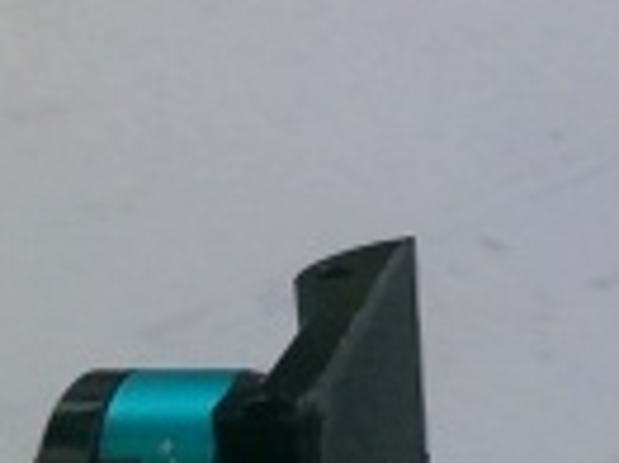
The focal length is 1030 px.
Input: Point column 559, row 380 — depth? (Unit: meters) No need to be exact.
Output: about 0.23 meters
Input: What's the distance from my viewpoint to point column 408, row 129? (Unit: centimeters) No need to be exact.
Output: about 32 centimeters
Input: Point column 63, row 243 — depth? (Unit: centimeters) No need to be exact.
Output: about 29 centimeters
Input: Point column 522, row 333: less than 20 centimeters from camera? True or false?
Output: false
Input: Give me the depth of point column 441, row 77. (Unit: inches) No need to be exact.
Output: about 14 inches
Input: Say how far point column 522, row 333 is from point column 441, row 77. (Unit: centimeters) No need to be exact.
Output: about 12 centimeters
